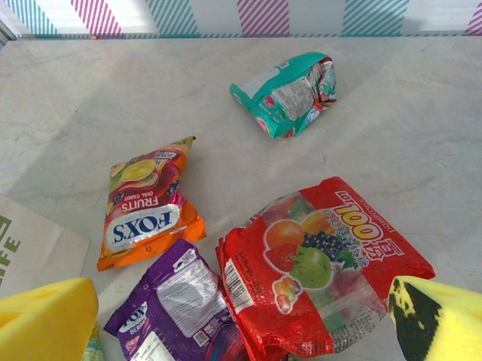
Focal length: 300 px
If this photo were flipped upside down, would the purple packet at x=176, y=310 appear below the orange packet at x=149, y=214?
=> no
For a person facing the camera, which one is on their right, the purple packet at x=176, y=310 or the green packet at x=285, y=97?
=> the purple packet
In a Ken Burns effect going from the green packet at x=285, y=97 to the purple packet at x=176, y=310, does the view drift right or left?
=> left
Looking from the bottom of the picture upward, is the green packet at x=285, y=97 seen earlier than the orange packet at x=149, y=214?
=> no
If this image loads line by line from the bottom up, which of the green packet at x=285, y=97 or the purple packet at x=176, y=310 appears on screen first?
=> the purple packet
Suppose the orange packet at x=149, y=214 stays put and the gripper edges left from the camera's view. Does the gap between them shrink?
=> yes
